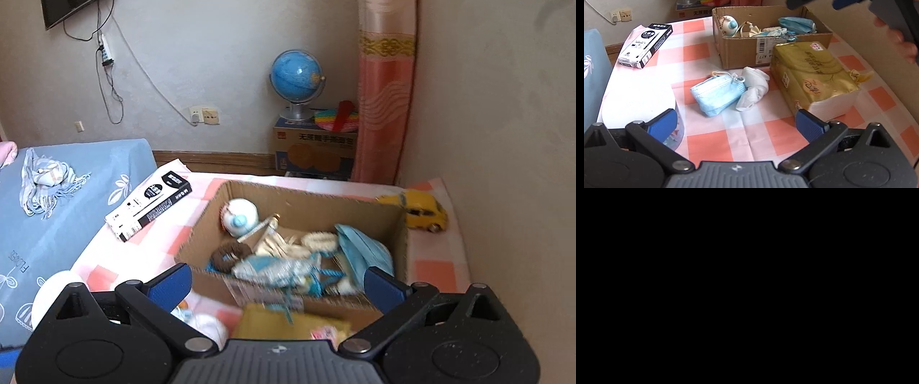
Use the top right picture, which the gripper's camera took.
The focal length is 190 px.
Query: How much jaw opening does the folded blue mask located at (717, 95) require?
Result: 48 millimetres
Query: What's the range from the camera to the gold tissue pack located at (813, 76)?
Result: 243 millimetres
